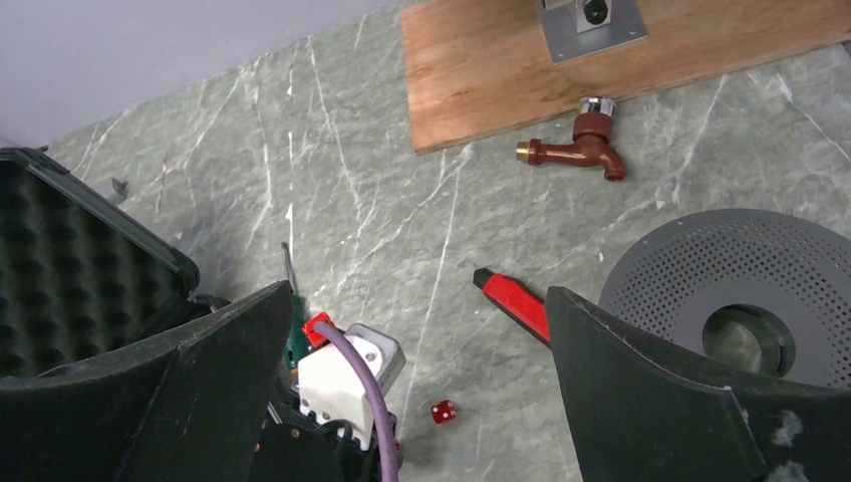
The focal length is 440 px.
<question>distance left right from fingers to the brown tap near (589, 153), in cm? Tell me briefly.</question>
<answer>Roughly 15.7 cm right.</answer>
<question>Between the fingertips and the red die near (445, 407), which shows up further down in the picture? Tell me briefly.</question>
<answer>The red die near (445, 407) is further down in the picture.</answer>
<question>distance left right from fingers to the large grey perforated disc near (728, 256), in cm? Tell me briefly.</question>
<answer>Roughly 22.2 cm right.</answer>
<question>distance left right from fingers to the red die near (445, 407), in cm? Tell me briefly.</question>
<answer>Roughly 1.6 cm right.</answer>
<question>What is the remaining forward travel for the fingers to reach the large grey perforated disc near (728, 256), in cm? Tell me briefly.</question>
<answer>11.4 cm forward.</answer>
